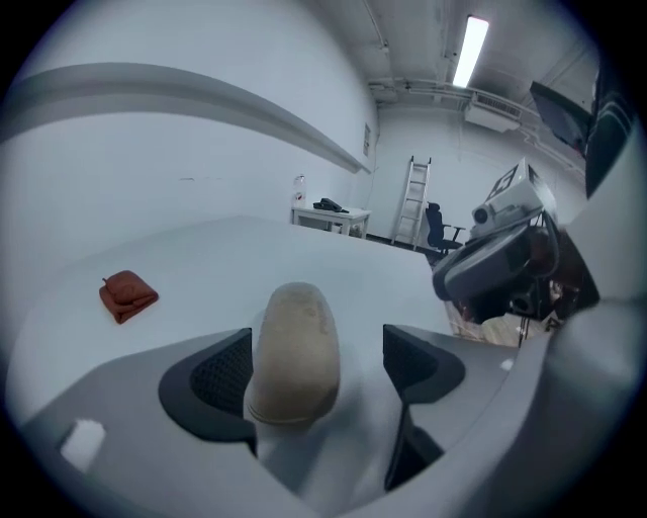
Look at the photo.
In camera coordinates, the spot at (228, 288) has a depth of 25 centimetres.
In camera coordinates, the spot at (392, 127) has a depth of 250 centimetres.
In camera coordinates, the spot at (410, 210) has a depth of 284 centimetres.
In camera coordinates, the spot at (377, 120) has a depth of 252 centimetres.
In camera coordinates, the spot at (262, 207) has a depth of 105 centimetres.
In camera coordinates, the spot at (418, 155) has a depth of 247 centimetres.
